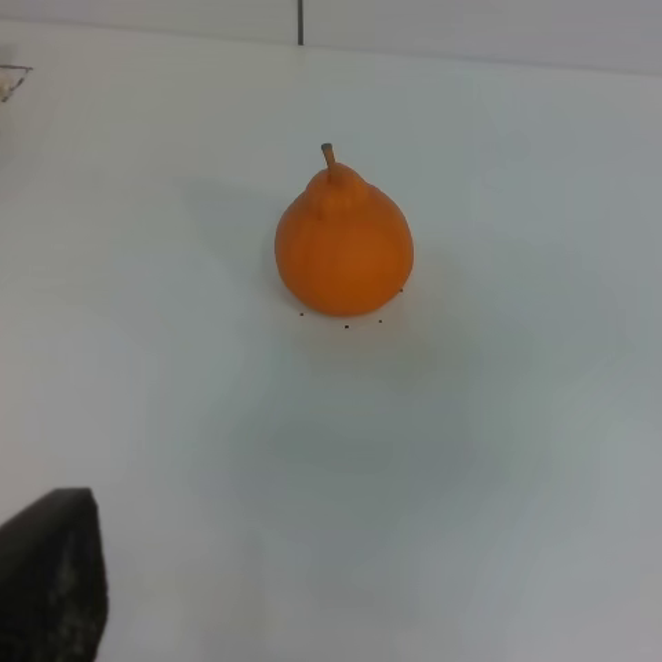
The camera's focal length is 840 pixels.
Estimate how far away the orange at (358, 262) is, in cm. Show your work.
Actual size ≈ 7.5 cm
Edges: (292, 202), (396, 297)
Size in the image = √((396 − 292)² + (297 − 202)²) = 141 px
Depth = focal length × actual size / size in the image = 840 × 7.5 / 141 = 44.7 cm
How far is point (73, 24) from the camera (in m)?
0.666
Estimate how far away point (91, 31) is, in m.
0.655
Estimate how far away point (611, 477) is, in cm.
38.8
